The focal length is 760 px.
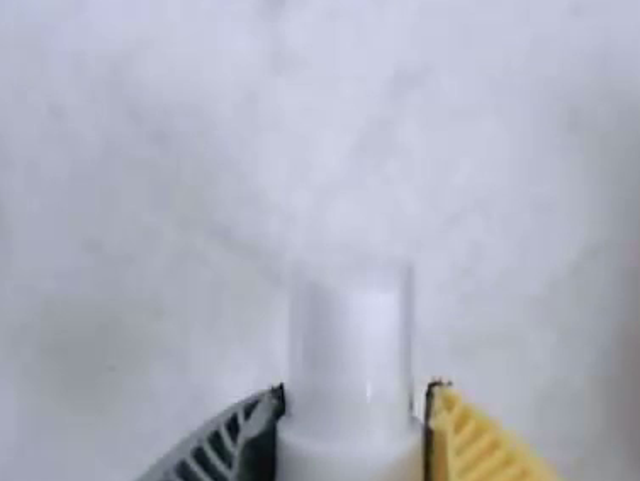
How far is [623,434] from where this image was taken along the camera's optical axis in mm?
165

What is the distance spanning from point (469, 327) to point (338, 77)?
2.35 inches

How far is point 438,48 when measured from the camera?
0.551ft

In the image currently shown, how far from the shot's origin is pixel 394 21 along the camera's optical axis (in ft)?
0.548

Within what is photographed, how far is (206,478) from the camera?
0.330 ft

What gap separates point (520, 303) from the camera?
0.165 m

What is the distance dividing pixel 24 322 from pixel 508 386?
99mm

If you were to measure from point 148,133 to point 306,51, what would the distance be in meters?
0.037

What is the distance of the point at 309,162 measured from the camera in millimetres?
160

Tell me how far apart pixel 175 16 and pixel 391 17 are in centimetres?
4.5

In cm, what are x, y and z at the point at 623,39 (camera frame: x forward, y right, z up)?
(17.6, 7.0, 4.6)

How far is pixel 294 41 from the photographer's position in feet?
0.533

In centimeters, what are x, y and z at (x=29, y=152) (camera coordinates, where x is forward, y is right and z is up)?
(15.2, -5.5, 1.7)

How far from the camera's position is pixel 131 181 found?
0.154m

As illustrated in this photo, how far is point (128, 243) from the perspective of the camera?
15.3 centimetres

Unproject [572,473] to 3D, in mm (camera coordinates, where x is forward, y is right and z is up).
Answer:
(163, 56, -51)

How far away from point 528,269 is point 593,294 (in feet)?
0.054

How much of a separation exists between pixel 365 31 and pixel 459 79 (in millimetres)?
23
